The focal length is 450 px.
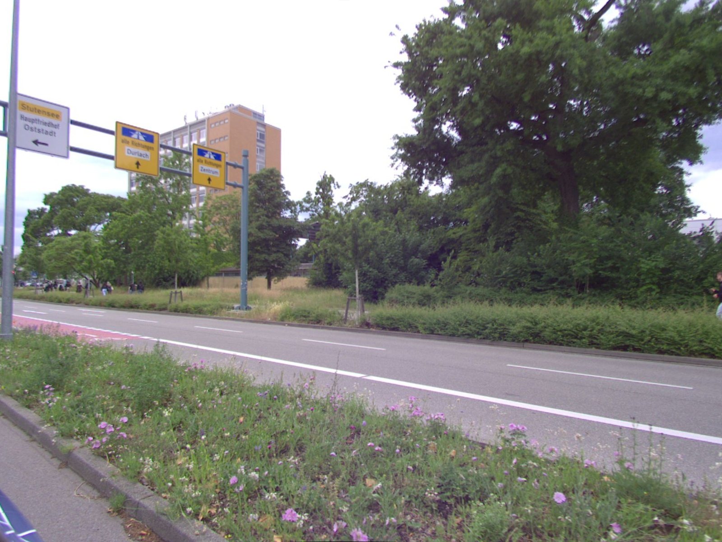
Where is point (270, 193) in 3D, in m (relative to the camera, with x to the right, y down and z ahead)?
(-7.85, -6.54, 38.65)

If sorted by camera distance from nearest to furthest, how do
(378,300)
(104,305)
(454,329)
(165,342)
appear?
(165,342) → (454,329) → (378,300) → (104,305)

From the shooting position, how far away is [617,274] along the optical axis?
16.6m

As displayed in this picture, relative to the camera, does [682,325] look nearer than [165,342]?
Yes

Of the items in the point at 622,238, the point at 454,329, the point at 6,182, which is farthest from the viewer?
the point at 622,238

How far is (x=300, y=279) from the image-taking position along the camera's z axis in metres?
49.5

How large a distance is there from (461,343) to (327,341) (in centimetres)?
371

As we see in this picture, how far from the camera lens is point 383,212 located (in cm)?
3482

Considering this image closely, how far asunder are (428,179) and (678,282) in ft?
40.7

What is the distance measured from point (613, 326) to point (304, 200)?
33317 millimetres

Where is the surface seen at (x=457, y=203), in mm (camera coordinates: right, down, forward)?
(7425, -5070, 34835)

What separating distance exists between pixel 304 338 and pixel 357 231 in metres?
4.45

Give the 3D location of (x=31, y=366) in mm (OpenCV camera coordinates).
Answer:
(-5005, 1415, 6694)

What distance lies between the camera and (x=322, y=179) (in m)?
41.8

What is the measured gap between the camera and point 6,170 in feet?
31.4

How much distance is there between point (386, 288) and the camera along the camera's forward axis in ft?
89.6

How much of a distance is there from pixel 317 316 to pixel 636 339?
413 inches

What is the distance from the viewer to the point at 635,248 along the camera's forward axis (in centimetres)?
1768

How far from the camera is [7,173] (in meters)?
9.59

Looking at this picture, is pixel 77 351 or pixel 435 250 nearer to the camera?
pixel 77 351

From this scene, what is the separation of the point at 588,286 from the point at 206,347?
14.1 meters

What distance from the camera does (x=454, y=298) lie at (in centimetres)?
2062
